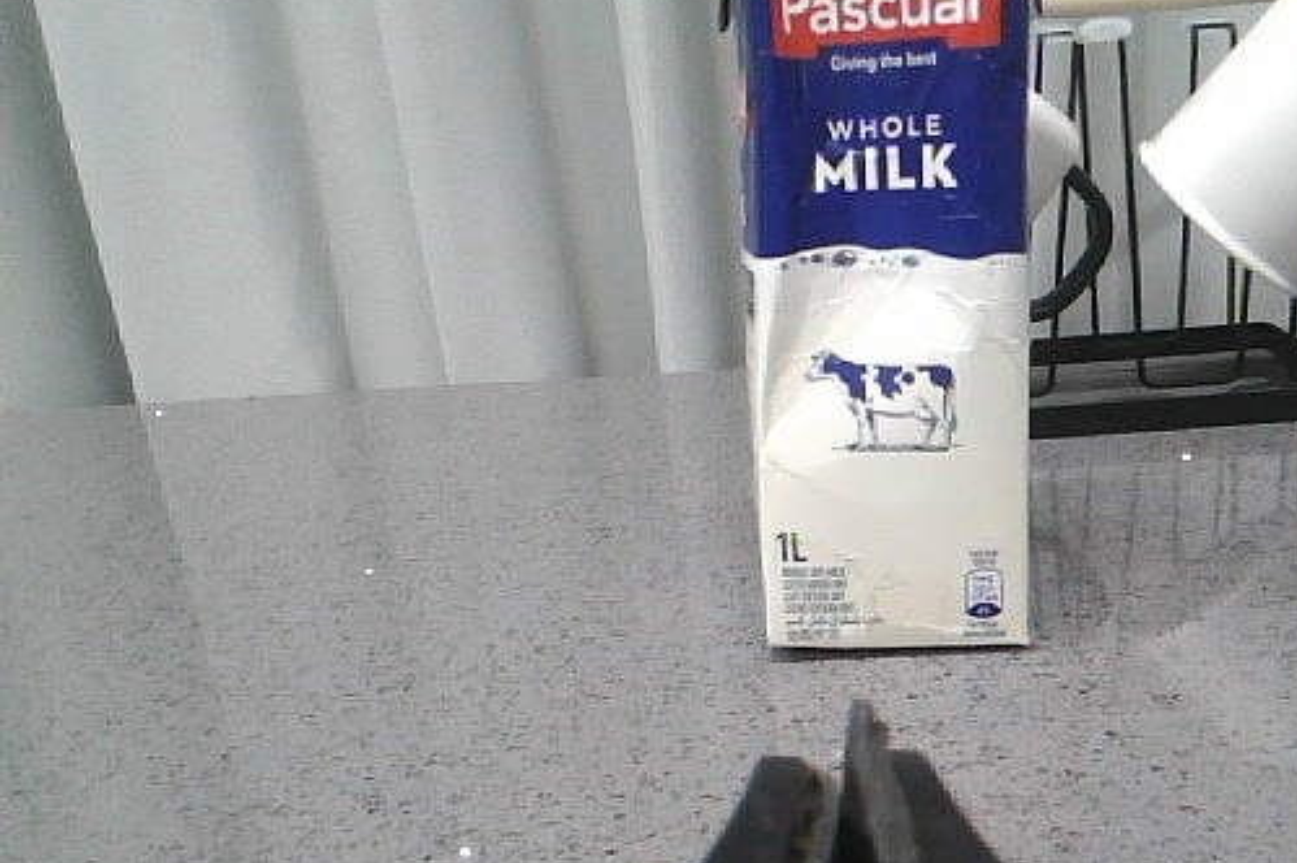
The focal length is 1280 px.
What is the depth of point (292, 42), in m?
0.659
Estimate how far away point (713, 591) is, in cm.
41.8
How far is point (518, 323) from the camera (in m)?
0.704
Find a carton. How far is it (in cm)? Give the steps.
Position in the image: (887, 87)
Opposite edges: (747, 314), (1025, 314)
Size in the image = 1025 - 747 = 278 px
Real size: about 7.0 cm
Distance = focal length * real size / size in the image = 1280 * 7.0 / 278 = 32.2 cm
